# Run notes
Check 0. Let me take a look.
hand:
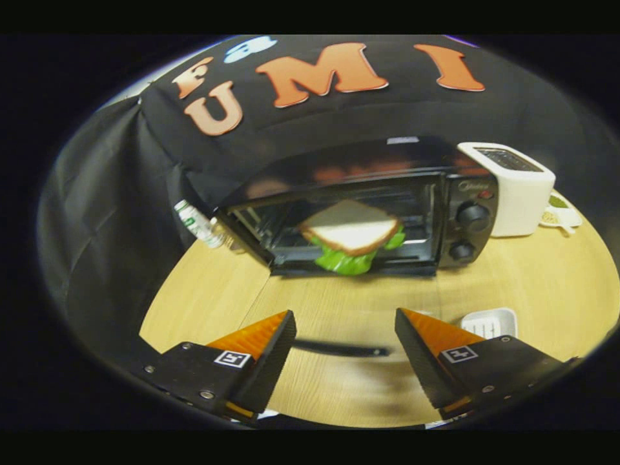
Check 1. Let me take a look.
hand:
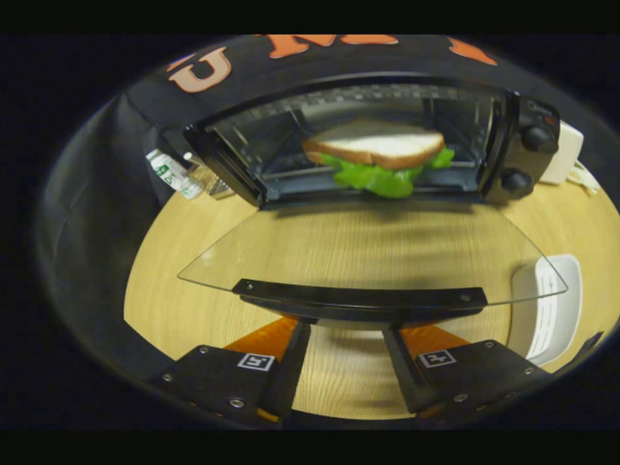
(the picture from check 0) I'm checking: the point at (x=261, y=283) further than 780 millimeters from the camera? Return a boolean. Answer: false
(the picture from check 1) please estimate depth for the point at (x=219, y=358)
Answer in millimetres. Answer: 71 millimeters
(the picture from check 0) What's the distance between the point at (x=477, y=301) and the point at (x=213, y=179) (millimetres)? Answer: 1116 millimeters
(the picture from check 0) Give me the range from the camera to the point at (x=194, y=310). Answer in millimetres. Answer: 450 millimeters
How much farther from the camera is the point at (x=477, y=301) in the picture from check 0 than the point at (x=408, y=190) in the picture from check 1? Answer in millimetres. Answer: 26 millimeters
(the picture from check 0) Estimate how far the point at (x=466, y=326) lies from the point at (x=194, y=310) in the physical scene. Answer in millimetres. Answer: 566 millimeters
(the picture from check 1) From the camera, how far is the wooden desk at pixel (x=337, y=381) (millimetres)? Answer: 162 millimeters
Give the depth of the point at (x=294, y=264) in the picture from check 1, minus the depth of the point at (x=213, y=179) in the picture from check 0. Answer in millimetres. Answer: -701 millimeters
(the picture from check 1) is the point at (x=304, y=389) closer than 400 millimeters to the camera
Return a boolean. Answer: true
